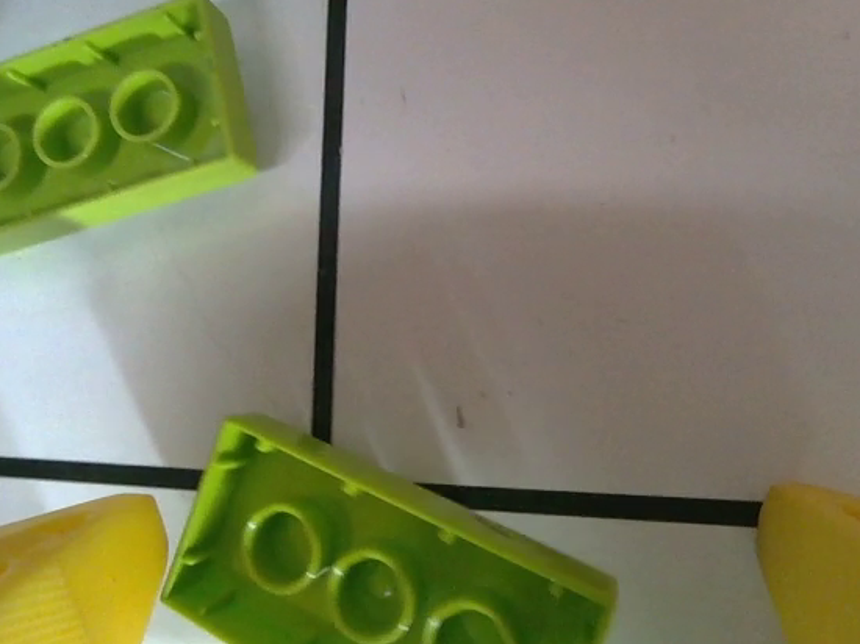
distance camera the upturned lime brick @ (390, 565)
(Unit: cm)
9.0
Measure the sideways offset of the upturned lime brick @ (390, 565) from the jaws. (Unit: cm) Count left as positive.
1.0
